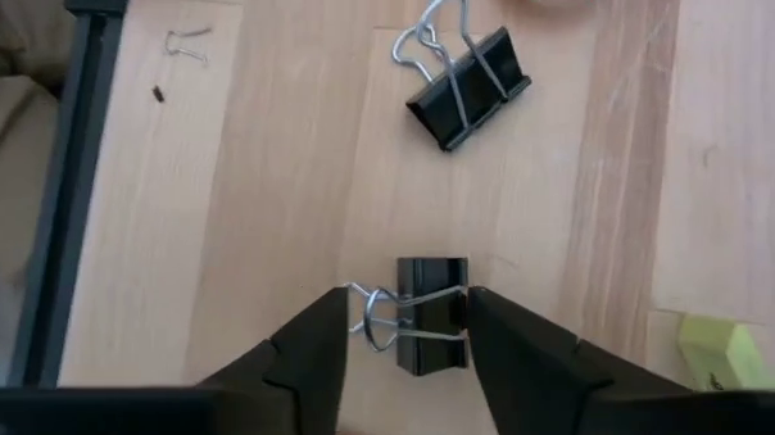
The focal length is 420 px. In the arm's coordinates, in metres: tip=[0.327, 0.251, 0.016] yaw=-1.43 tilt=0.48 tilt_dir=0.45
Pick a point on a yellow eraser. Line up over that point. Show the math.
Yellow eraser: pixel (716, 344)
Spot straight below the gripper: (408, 300)
Error right in the image ≈ 0.080 m
Error up in the image ≈ -0.010 m
Image right, in the arm's axes = (cos(yaw), sin(yaw)) = (cos(-1.43), sin(-1.43)) = (0.140, -0.990)
Image up, in the arm's axes = (-sin(yaw), cos(yaw)) = (0.990, 0.140)
Move = error right × image right + error up × image up = 0.080 × (0.140, -0.990) + (-0.010) × (0.990, 0.140) = (0.001, -0.081) m
New position = tip + move = (0.327, 0.251) + (0.001, -0.081) = (0.328, 0.170) m
Distance to move = √(0.001² + (-0.081)²) = 0.081 m
Already lined up (within 0.02 m)? 0.081 ≥ 0.02, so no
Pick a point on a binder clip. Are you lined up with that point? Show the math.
Binder clip: pixel (480, 82)
Spot straight below the gripper: (408, 300)
Error right in the image ≈ 0.021 m
Error up in the image ≈ 0.065 m
Image right, in the arm's axes = (cos(yaw), sin(yaw)) = (cos(-1.43), sin(-1.43)) = (0.140, -0.990)
Image up, in the arm's axes = (-sin(yaw), cos(yaw)) = (0.990, 0.140)
Move = error right × image right + error up × image up = 0.021 × (0.140, -0.990) + 0.065 × (0.990, 0.140) = (0.067, -0.012) m
New position = tip + move = (0.327, 0.251) + (0.067, -0.012) = (0.394, 0.239) m
Distance to move = √(0.067² + (-0.012)²) = 0.068 m
Lined up (within 0.02 m)? 0.068 ≥ 0.02, so no
